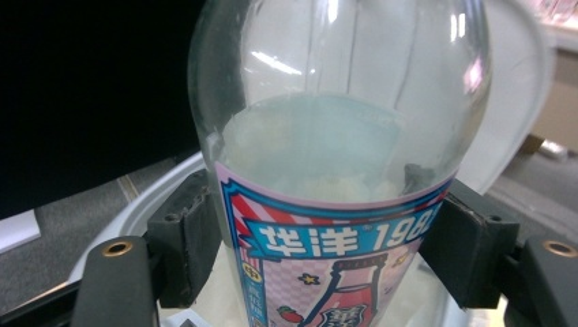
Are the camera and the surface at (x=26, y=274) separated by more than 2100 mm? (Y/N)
N
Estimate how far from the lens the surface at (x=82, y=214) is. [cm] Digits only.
128.3
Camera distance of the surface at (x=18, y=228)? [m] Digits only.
1.201
